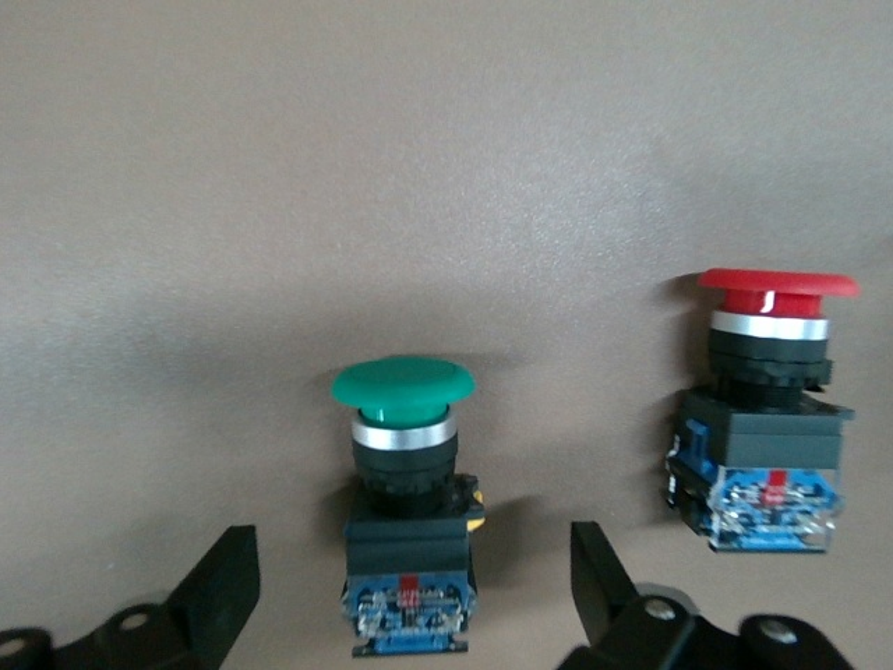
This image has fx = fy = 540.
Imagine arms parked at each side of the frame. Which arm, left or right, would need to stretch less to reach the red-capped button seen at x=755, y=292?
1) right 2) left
1
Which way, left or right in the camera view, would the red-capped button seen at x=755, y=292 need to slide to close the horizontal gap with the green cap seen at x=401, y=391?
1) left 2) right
1
